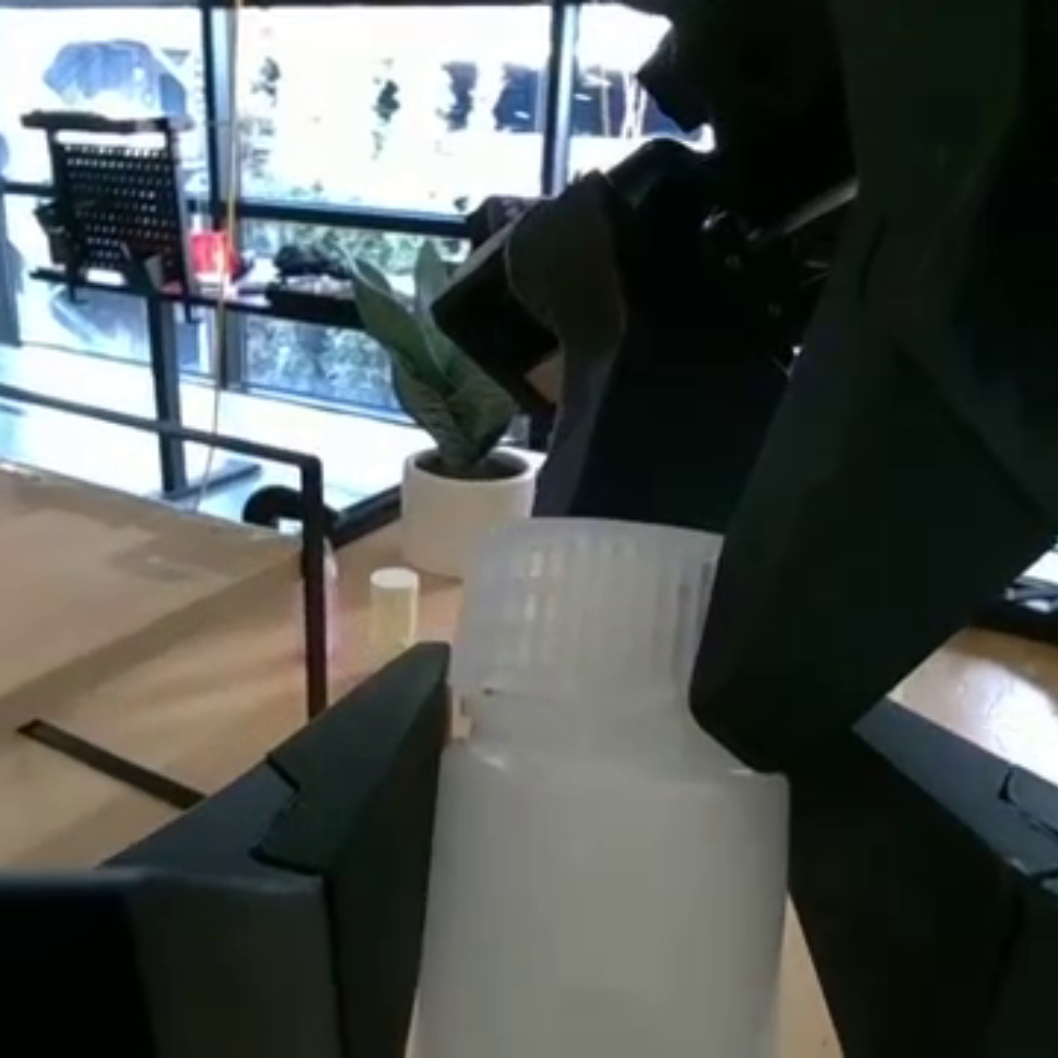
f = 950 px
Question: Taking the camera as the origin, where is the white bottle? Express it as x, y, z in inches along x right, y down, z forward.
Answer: [0.3, 1.2, 3.3]

